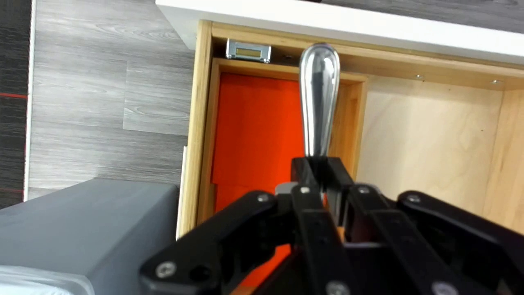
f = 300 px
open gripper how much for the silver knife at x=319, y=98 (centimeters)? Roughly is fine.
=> About 2 cm
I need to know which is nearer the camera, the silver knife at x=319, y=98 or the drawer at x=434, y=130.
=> The silver knife
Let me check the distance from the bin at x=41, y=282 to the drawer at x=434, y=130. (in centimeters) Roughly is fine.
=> About 51 cm
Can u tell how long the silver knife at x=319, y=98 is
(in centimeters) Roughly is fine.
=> About 6 cm
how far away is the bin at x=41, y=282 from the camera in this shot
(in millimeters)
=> About 362 mm
